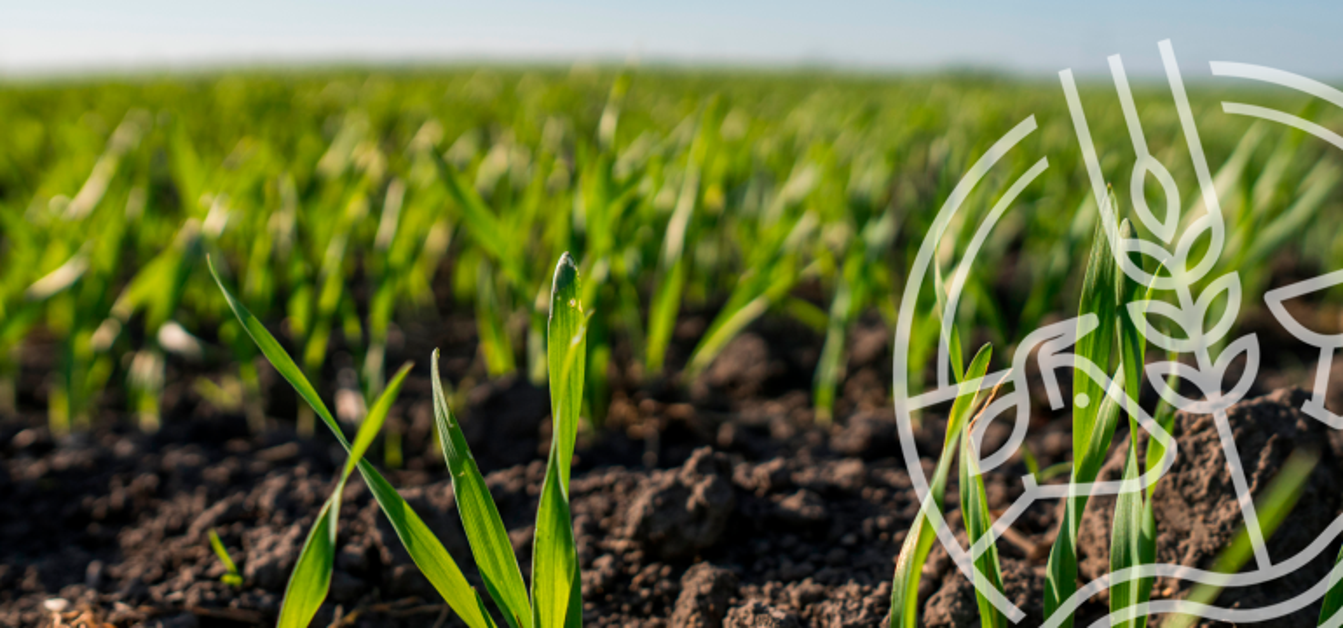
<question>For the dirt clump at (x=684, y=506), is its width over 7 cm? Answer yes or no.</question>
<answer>no</answer>
